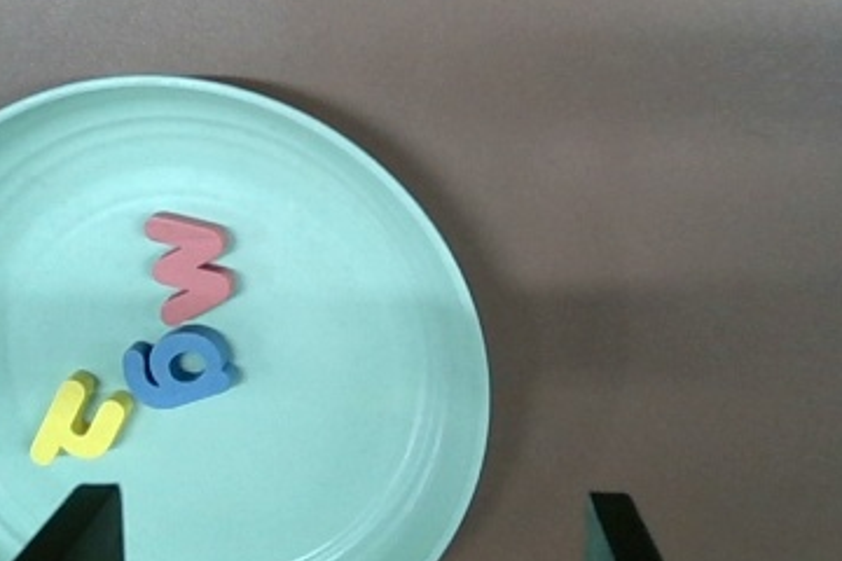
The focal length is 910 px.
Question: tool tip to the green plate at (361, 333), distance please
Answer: Something like 5.3 inches.

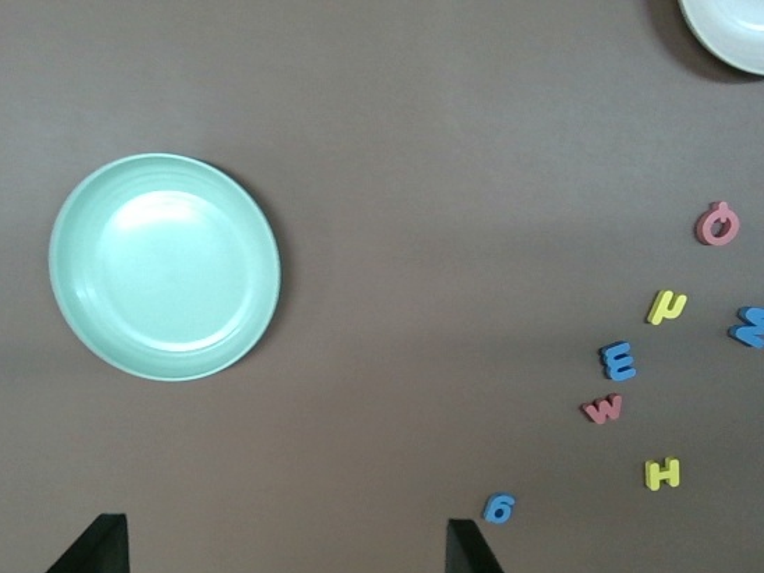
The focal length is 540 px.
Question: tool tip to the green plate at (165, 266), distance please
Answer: Something like 14.8 inches.

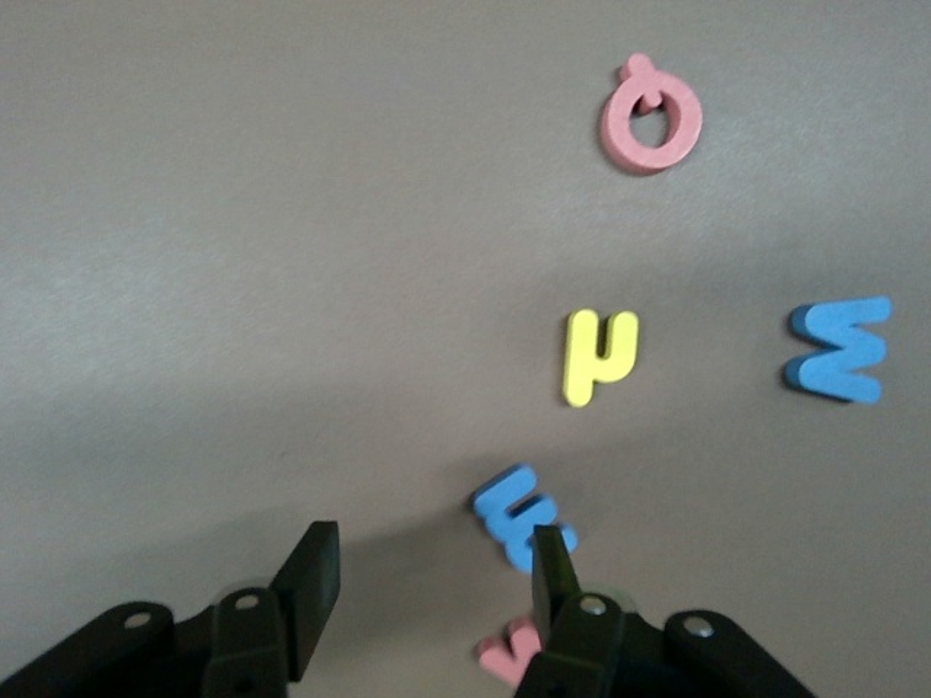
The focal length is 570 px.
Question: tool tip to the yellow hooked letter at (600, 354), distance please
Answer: Something like 3.7 inches.

